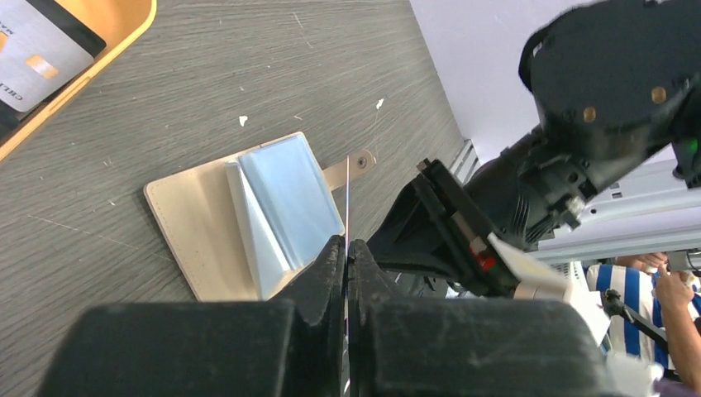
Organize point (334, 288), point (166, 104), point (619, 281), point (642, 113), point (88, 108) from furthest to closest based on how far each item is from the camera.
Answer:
point (619, 281), point (166, 104), point (88, 108), point (642, 113), point (334, 288)

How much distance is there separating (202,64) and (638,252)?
2.596 ft

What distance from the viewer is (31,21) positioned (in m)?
0.17

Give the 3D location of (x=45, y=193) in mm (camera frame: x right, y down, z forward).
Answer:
(-147, -4, 170)

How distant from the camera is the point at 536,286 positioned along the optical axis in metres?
0.17

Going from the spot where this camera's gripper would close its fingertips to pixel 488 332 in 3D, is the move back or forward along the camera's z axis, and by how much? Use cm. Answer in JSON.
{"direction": "back", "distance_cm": 11.7}

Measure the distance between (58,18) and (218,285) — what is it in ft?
0.55

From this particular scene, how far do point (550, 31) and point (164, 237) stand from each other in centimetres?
22.4

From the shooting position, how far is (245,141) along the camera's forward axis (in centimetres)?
27.4

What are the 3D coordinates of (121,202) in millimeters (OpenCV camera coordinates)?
(-126, 1, 195)

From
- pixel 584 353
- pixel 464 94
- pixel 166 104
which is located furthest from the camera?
pixel 464 94

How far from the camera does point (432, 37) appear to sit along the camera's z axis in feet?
2.19

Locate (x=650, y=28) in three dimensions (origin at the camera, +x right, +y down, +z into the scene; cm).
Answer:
(11.4, -6.5, 13.4)

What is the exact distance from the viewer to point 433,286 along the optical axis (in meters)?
0.45

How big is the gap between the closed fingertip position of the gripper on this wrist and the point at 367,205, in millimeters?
241

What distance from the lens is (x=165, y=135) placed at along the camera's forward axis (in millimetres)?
225

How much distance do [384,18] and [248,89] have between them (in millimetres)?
343

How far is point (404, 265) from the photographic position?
0.28 m

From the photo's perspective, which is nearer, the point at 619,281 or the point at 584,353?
the point at 584,353

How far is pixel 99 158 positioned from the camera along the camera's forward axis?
192 mm

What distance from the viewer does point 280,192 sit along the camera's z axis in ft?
0.92

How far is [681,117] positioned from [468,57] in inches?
21.84

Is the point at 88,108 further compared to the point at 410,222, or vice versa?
the point at 410,222

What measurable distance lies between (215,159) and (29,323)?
0.13 metres

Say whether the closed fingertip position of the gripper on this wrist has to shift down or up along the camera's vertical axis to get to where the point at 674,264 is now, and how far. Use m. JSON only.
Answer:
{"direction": "down", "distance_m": 0.131}

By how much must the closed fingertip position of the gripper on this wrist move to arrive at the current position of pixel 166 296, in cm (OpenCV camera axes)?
(-10.3, 3.7, 5.4)

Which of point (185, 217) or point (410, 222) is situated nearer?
point (185, 217)
